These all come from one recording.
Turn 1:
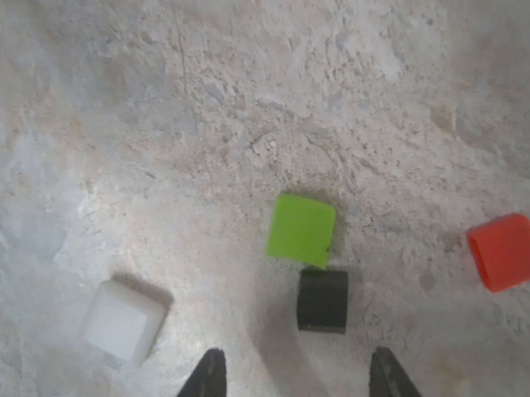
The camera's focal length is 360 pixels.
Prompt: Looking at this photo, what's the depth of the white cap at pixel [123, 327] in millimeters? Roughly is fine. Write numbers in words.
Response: one hundred thirteen millimetres

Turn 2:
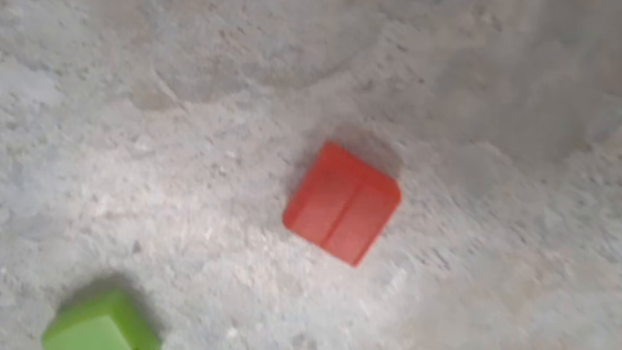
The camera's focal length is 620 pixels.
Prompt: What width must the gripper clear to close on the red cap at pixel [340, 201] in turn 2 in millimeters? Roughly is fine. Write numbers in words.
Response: eighteen millimetres

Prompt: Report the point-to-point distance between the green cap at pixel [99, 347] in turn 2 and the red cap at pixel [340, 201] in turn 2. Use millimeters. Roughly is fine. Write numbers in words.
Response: fifty-nine millimetres

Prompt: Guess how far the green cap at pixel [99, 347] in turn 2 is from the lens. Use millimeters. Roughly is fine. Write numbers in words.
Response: one hundred twenty-seven millimetres

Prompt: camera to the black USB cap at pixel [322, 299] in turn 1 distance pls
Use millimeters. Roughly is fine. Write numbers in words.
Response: one hundred five millimetres

